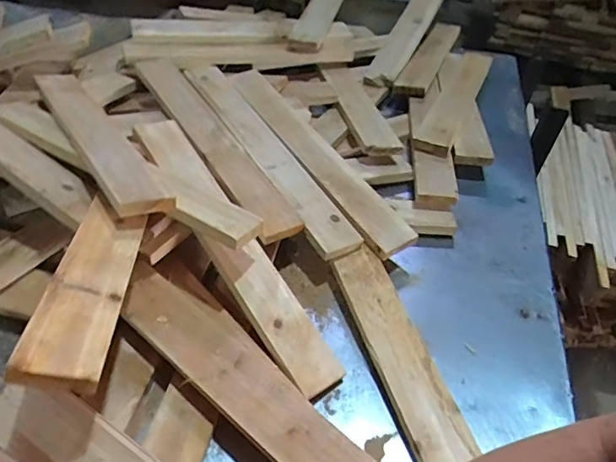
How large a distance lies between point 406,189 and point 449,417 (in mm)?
485

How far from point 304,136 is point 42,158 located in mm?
429

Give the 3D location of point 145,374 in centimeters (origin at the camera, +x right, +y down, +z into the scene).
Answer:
(-20.4, 18.1, 61.6)

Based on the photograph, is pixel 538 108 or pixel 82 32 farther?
pixel 538 108

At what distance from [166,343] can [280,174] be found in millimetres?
346

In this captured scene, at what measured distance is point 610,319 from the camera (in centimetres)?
127.9

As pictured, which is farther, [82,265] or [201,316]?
[201,316]

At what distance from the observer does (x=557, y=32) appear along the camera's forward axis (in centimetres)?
247.4

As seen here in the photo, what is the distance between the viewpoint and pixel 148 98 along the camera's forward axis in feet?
3.238

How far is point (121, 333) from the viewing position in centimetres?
65.1

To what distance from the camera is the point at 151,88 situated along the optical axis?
36.96 inches

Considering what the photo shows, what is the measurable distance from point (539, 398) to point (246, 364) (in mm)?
387

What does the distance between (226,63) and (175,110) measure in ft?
0.975

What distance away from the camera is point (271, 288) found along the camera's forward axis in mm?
680

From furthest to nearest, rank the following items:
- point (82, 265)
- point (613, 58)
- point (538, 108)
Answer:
1. point (538, 108)
2. point (613, 58)
3. point (82, 265)

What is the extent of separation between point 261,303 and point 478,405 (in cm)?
31.2

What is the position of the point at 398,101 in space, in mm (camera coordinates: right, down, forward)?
(216, -309, 1170)

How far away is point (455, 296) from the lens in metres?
0.758

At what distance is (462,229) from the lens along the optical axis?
2.867ft

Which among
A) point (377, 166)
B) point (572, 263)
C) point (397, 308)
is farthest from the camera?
point (572, 263)

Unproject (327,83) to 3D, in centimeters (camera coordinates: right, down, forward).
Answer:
(4.5, -33.8, 112.1)

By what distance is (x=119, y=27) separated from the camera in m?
1.530
